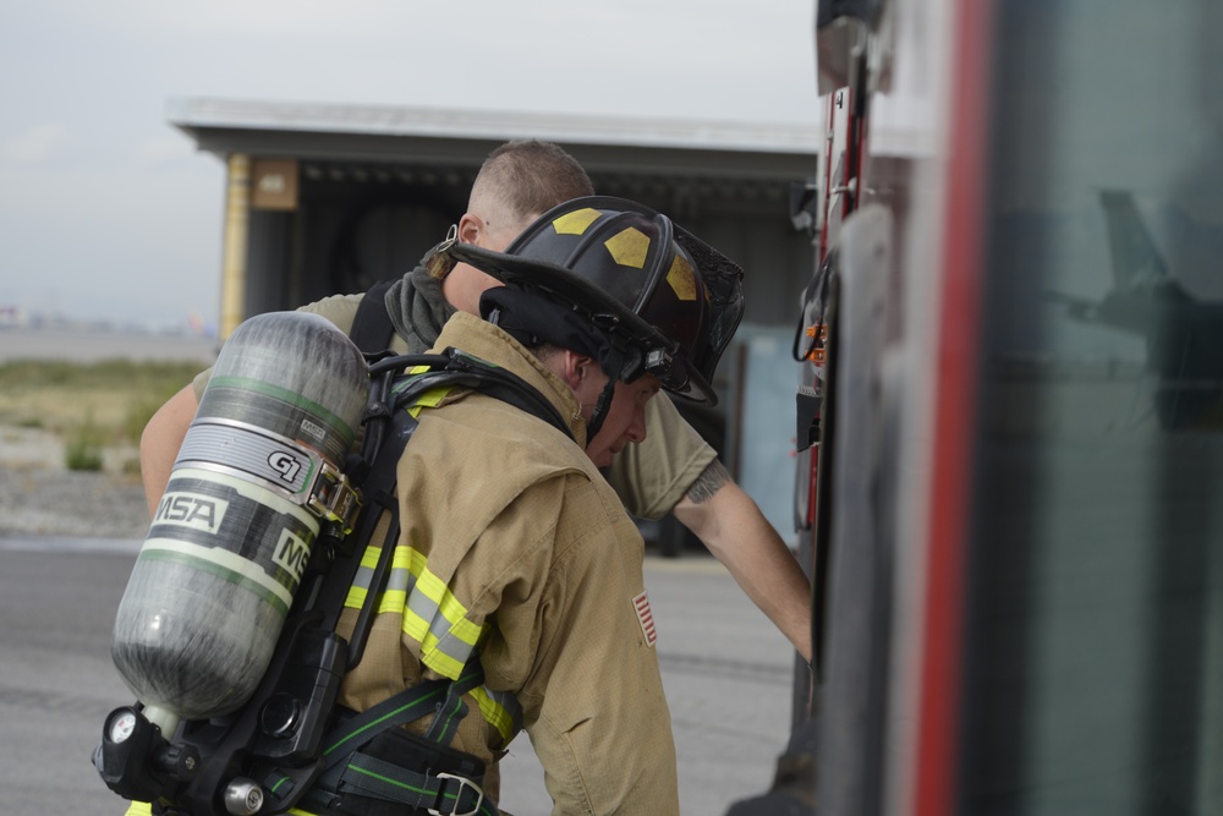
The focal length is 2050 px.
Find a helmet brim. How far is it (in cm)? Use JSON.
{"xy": [590, 305], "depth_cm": 240.3}
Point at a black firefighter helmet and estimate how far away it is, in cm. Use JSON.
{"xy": [630, 286], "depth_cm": 243.3}
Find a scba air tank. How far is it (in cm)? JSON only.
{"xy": [240, 514], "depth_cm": 224.8}
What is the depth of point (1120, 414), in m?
1.991
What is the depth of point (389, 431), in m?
2.344
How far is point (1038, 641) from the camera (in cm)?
198.6
